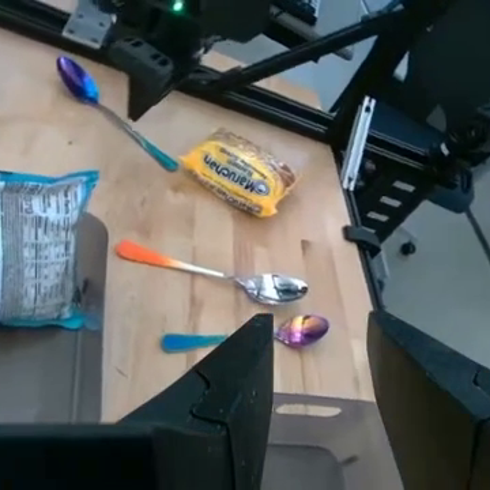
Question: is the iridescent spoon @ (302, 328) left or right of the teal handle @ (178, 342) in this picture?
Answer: Right

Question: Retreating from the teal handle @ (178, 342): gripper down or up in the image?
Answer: Up

